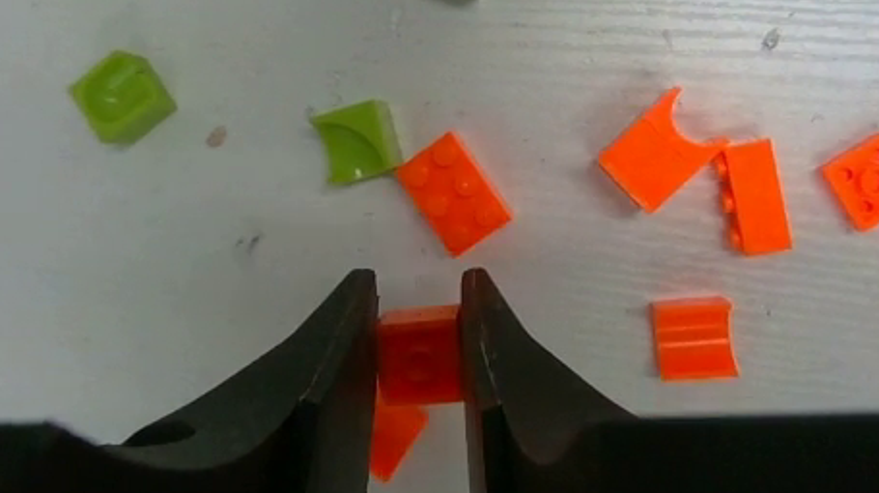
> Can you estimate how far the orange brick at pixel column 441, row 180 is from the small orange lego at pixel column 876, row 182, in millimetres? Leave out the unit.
92
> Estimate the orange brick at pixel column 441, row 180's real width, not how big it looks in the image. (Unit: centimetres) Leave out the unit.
1.6
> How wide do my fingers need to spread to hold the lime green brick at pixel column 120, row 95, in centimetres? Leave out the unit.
1.9
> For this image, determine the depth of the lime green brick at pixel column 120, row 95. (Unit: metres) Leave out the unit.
0.179
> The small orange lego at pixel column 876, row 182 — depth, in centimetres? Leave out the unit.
16.0
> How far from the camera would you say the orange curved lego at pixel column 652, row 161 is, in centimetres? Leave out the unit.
15.5
